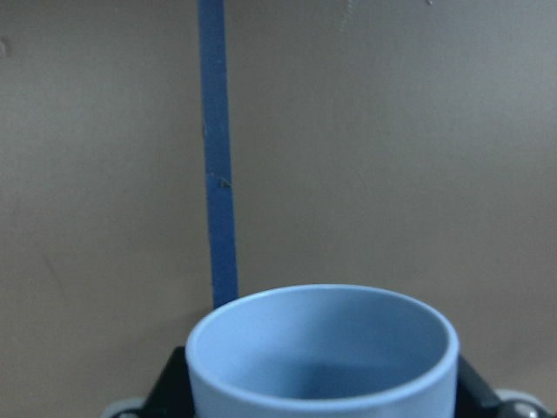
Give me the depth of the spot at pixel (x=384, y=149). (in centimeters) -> That's 17.3 centimeters.
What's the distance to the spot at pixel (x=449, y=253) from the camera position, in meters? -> The camera is 0.179 meters from the spot at pixel (x=449, y=253).
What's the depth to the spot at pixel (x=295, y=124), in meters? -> That's 0.165 meters.
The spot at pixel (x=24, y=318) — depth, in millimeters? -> Roughly 148 millimeters from the viewpoint.
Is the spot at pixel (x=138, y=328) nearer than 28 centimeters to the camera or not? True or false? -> true
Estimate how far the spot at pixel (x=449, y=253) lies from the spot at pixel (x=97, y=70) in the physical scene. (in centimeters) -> Roughly 16.3 centimeters.
